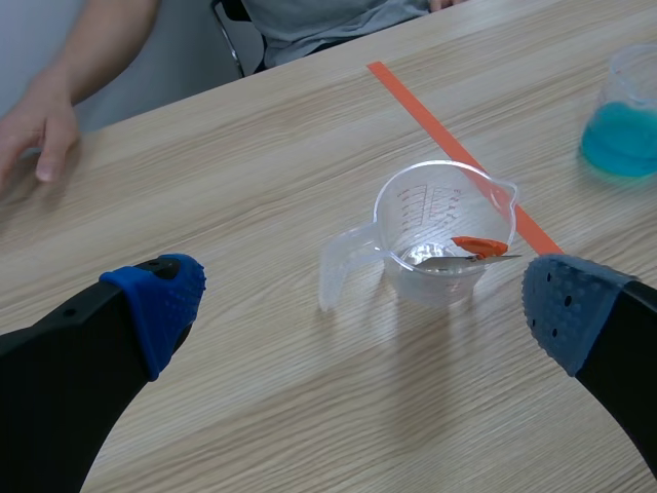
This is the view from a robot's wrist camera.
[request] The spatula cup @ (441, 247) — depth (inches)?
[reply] About 13.8in
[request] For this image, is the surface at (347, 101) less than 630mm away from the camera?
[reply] Yes
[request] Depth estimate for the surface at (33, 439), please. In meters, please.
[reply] About 0.063m
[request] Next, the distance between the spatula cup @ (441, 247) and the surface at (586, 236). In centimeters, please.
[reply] About 12.9cm
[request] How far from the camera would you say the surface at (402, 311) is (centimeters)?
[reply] About 32.9cm
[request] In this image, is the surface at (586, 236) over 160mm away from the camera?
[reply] Yes
